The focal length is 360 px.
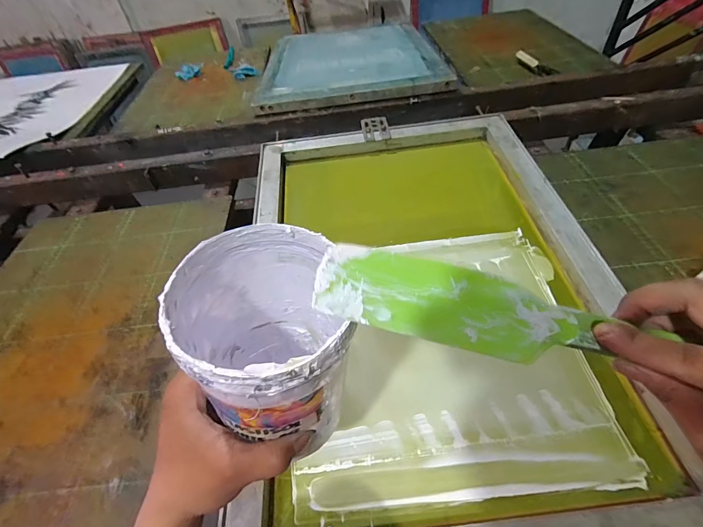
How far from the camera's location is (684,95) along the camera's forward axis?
70.7 cm

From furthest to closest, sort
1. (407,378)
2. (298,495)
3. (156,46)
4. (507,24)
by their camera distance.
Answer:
(156,46), (507,24), (407,378), (298,495)

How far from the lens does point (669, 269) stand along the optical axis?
0.48 meters

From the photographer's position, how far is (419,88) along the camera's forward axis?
0.80 metres

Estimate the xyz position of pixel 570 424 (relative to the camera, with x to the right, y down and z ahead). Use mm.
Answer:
(226, 167, 368)

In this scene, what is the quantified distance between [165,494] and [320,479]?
19.3 cm

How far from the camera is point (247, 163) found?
730 millimetres

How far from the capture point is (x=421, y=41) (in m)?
1.01

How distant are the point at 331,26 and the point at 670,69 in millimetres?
2118

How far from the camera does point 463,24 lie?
123.2cm

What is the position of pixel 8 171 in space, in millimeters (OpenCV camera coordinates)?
(-703, -188, 730)

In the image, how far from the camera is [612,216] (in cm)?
57.2

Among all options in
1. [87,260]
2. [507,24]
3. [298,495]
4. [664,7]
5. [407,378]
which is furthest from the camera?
[664,7]

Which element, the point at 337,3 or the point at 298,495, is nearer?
the point at 298,495

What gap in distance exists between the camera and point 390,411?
0.39m

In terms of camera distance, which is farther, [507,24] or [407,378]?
[507,24]

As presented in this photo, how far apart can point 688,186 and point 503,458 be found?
0.59m

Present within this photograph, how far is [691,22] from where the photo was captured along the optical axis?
1.88 metres

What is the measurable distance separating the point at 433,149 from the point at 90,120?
3.083ft

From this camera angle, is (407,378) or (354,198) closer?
(407,378)

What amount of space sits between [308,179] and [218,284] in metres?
0.47

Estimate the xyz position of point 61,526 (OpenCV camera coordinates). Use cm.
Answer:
(-29.2, 26.5, 35.9)

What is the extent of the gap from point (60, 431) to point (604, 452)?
58.9 cm
